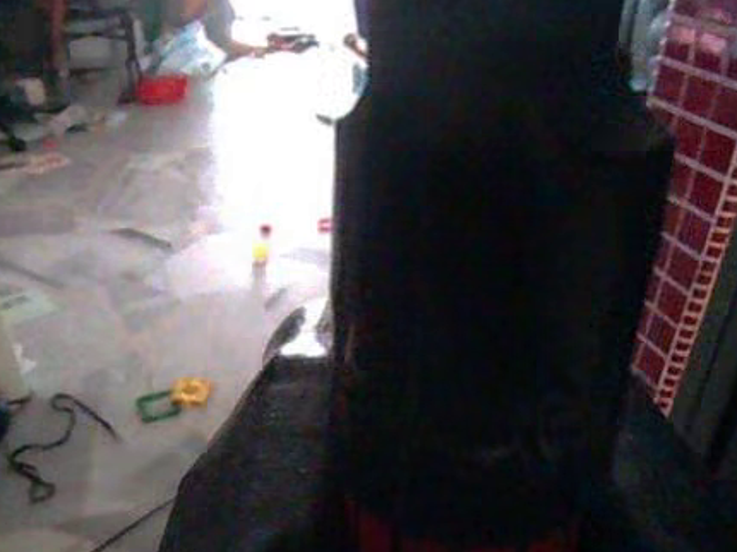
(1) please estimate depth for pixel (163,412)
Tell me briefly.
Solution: The estimated depth of pixel (163,412) from the camera is 50.1 inches.
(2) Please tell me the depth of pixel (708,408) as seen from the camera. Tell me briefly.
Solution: Measured from the camera, pixel (708,408) is 35.5 inches away.
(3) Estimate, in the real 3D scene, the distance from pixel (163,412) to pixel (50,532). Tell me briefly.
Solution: Straight-line distance, pixel (163,412) to pixel (50,532): 11.3 inches.
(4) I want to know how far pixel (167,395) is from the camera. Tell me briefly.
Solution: From the viewpoint of this photo, pixel (167,395) is 51.7 inches away.
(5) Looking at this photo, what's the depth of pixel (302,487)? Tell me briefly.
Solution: In this image, the depth of pixel (302,487) is roughly 2.4 inches.
